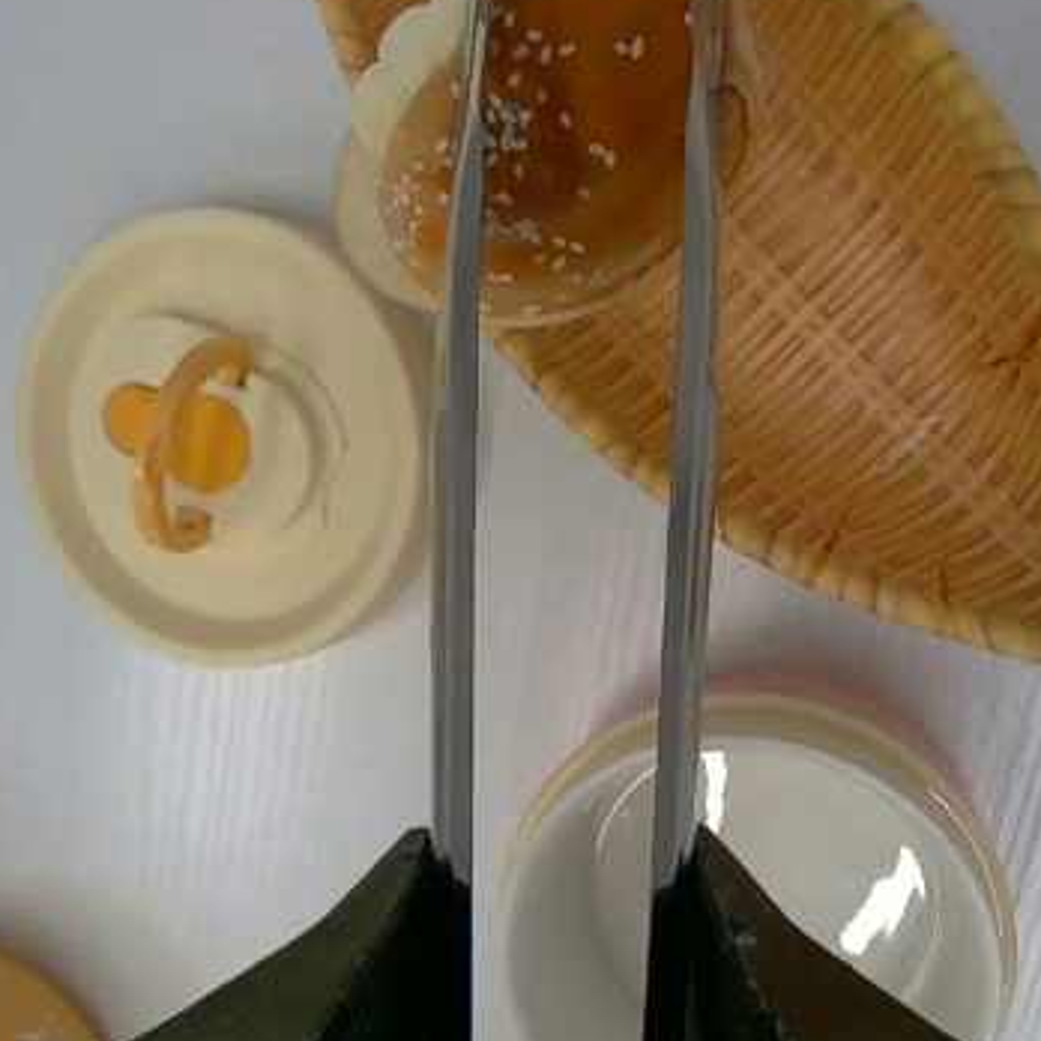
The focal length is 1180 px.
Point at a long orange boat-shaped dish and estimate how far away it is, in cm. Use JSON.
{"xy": [925, 435], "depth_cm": 26.4}
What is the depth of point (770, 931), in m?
0.107
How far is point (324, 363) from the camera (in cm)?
28.9
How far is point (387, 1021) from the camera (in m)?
0.086
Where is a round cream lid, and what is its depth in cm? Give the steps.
Position in the image: (219, 396)
Edges: (222, 210), (222, 662)
Size in the image = 662 - 210 = 452 px
Actual size ≈ 11.3 cm
Distance = focal length × actual size / size in the image = 1180 × 11.3 / 452 = 29.5 cm
